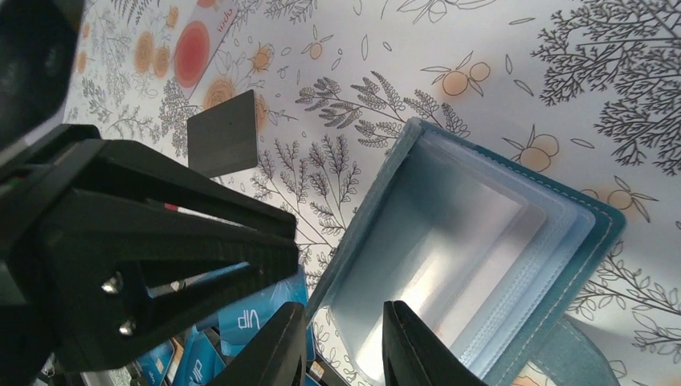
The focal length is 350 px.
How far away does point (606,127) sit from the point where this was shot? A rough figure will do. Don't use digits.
one hundred twenty millimetres

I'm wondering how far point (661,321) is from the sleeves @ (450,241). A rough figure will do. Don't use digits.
seventy-one millimetres

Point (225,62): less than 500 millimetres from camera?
yep

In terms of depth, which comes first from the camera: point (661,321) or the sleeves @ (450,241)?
point (661,321)

